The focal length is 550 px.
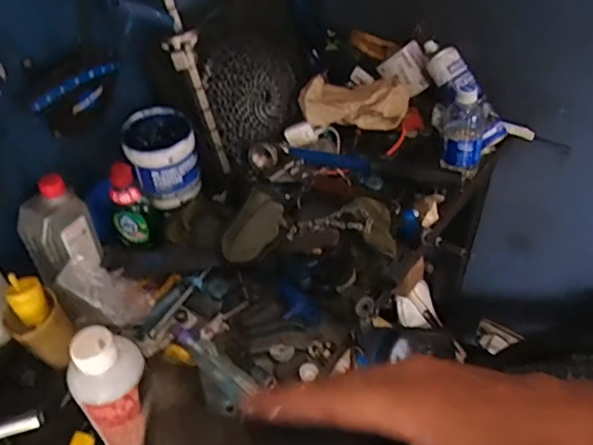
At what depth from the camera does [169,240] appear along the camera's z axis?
2.636 ft

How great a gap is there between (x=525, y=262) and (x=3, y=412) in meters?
1.01

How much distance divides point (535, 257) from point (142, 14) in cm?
91.3

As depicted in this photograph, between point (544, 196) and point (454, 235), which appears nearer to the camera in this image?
point (544, 196)

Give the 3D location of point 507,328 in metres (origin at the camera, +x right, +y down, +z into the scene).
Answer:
(0.503, 0.252, 1.297)

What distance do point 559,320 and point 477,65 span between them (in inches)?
23.41

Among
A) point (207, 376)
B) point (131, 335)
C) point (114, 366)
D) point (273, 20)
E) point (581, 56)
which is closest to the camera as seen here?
point (114, 366)

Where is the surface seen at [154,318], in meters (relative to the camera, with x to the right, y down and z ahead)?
(-0.197, 0.133, 0.756)

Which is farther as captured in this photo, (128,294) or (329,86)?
(329,86)

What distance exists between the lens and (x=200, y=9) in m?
0.86

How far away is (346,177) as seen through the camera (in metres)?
0.88

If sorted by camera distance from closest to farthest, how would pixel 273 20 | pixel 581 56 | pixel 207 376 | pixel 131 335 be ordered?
pixel 207 376, pixel 131 335, pixel 581 56, pixel 273 20

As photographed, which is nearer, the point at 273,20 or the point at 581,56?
the point at 581,56

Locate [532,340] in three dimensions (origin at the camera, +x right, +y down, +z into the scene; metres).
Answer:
(0.549, 0.276, 1.272)

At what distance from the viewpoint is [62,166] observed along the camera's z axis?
2.461 ft

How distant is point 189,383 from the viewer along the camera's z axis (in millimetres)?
287

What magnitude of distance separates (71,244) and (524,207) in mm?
854

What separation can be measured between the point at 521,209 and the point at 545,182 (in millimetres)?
90

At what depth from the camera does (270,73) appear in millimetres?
932

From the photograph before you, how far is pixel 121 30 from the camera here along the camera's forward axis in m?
0.71

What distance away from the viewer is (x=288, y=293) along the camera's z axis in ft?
2.50

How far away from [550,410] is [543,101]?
799 millimetres

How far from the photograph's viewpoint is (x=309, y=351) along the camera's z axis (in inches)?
27.56
